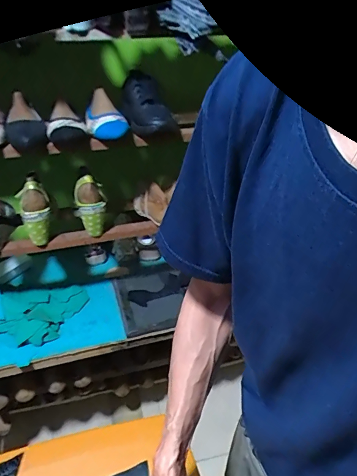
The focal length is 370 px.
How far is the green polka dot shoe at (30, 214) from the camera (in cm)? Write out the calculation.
Opposite edges: (26, 177), (47, 244)
True size parallel to the image plane: about 16.5 cm
Apparent size = sqrt((47 - 26)^2 + (244 - 177)^2) = 70 px
Depth = focal length * true size / apparent size = 370 * 16.5 / 70 = 87.2 cm
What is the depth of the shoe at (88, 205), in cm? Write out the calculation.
Opposite edges: (90, 174), (90, 236)
True size parallel to the image plane: about 15.1 cm
Apparent size = 236 - 174 = 62 px
Depth = focal length * true size / apparent size = 370 * 15.1 / 62 = 90.1 cm
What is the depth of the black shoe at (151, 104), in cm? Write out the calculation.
Opposite edges: (131, 70), (163, 133)
True size parallel to the image plane: about 16.5 cm
Apparent size = sqrt((163 - 131)^2 + (133 - 70)^2) = 71 px
Depth = focal length * true size / apparent size = 370 * 16.5 / 71 = 86.0 cm
